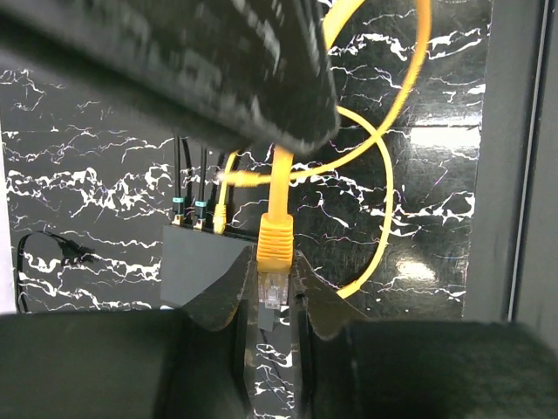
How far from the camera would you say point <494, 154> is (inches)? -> Around 12.2 inches.
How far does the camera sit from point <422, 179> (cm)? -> About 33.2 centimeters from the camera.
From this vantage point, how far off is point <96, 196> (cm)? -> It's about 49.8 centimeters away.
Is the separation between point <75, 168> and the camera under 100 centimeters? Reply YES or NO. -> YES
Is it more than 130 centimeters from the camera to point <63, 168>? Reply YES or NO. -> NO
